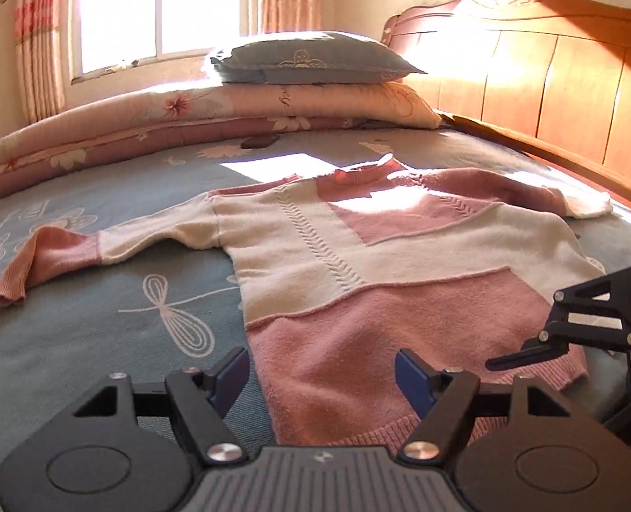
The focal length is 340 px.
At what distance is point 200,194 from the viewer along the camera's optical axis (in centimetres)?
51.1

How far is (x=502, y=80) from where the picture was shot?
0.941 meters

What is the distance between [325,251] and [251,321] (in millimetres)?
139

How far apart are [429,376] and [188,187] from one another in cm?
58.3

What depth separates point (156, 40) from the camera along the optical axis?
197.2 cm

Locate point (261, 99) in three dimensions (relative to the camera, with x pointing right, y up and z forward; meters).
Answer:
(-0.166, 0.483, 0.943)

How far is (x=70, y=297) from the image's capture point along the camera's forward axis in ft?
1.002

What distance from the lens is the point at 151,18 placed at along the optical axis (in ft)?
6.129

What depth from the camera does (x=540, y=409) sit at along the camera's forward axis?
72 millimetres

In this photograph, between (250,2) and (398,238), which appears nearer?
(398,238)

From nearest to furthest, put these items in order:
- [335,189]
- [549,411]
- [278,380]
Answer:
1. [549,411]
2. [278,380]
3. [335,189]

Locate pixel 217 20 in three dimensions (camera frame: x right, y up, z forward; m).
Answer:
(-0.772, 1.859, 2.073)

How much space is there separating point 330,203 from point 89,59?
267.5cm

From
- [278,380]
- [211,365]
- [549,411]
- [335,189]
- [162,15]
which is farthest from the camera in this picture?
[162,15]

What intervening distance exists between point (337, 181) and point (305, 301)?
0.302 m

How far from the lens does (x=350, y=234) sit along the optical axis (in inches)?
16.38

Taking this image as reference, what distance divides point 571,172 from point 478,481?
1058mm

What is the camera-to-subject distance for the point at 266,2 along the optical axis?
190.8 centimetres

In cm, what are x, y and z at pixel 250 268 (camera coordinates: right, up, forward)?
(-6.8, -1.2, 34.7)

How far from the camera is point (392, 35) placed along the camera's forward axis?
60.99 inches

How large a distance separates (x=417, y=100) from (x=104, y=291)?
119.9 centimetres

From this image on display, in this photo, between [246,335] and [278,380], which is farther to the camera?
[246,335]

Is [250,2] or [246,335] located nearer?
[246,335]
